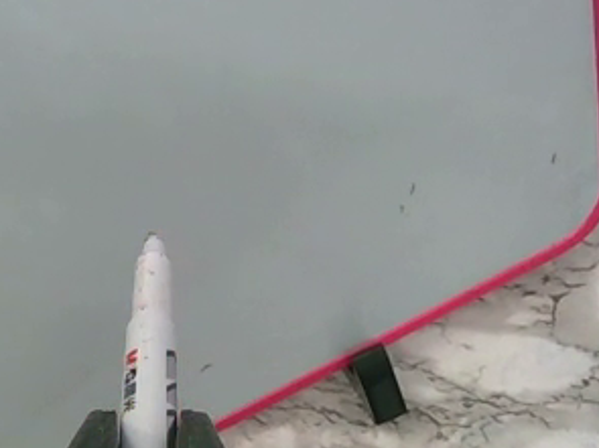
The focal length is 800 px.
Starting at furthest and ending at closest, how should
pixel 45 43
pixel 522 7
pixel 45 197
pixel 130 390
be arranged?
pixel 522 7, pixel 45 197, pixel 45 43, pixel 130 390

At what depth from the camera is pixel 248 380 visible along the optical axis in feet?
0.979

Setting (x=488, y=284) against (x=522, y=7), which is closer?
(x=522, y=7)

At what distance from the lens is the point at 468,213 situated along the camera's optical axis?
0.292m

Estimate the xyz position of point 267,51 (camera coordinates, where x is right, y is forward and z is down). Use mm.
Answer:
(-10, 229, -47)

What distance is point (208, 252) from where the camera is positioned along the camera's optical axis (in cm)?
25.9

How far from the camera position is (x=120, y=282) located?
0.253m

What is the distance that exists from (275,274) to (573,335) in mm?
128

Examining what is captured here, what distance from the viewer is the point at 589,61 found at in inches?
10.78

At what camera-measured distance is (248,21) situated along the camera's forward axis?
0.729 ft

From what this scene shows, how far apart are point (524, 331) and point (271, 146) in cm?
14.3

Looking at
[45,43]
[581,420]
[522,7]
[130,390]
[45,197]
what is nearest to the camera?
[130,390]

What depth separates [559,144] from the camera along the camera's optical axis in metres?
0.289

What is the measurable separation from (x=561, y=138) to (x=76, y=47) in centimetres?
16.7

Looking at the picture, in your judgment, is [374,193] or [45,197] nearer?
[45,197]

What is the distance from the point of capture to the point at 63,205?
230mm

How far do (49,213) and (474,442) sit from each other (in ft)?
0.610

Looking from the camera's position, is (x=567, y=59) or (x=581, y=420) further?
(x=581, y=420)

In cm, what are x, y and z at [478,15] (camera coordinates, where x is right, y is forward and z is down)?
(5.1, 24.9, -6.0)

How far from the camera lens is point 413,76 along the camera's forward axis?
0.826 ft

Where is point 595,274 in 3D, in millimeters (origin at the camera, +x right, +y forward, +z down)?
(116, 334, 21)

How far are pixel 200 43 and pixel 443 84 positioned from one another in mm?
80

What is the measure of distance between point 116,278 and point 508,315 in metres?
0.163
